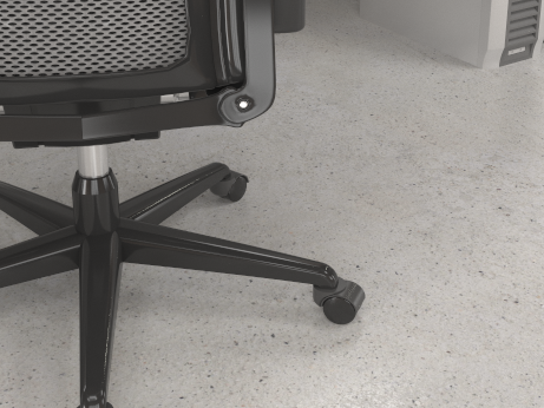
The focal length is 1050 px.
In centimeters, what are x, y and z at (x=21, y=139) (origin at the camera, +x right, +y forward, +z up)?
(-29, 126, 8)

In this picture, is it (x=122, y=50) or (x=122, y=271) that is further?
(x=122, y=271)

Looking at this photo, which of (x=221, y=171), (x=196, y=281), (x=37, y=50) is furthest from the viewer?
(x=221, y=171)

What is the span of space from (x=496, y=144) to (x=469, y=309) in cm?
65

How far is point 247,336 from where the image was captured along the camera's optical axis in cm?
163

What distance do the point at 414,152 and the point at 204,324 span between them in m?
0.73

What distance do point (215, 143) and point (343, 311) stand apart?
2.36ft

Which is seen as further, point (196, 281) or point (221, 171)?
point (221, 171)

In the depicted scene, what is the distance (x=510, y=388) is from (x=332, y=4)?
1.85 meters

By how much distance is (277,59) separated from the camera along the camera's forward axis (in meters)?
2.70

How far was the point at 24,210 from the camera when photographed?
5.80 ft

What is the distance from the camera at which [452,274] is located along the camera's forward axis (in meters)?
1.77

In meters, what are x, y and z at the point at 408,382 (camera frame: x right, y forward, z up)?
(0.20, 1.52, -0.25)

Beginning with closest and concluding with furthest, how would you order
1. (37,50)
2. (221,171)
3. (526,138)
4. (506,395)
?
(37,50) → (506,395) → (221,171) → (526,138)

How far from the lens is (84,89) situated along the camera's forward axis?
126 centimetres

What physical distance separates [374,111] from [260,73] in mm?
1131

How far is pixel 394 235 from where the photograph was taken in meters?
1.89

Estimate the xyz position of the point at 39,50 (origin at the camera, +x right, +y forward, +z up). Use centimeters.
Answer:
(-30, 139, 20)

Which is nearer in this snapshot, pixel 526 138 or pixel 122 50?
pixel 122 50

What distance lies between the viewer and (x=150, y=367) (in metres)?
1.57

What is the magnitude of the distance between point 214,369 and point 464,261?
1.65 ft

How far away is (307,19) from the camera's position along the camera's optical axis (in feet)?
9.84

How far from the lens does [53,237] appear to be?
164 cm
